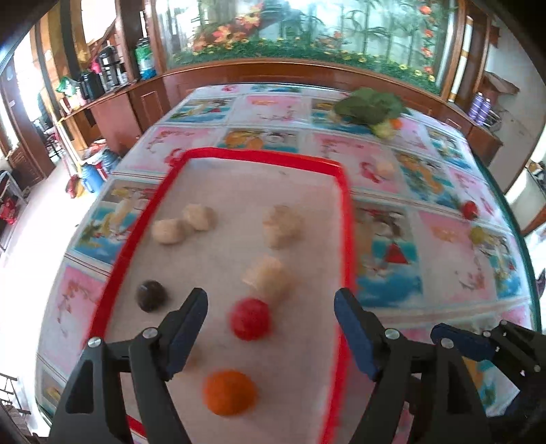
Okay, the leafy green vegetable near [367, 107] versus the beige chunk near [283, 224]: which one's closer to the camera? The beige chunk
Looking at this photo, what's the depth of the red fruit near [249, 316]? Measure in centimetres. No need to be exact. 13 centimetres
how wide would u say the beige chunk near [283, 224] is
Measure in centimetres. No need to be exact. 3 centimetres
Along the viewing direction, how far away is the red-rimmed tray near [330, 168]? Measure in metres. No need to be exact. 0.22 metres
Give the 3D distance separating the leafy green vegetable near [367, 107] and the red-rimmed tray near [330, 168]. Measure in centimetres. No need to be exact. 20 centimetres
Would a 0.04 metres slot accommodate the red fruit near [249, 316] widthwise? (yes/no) Yes
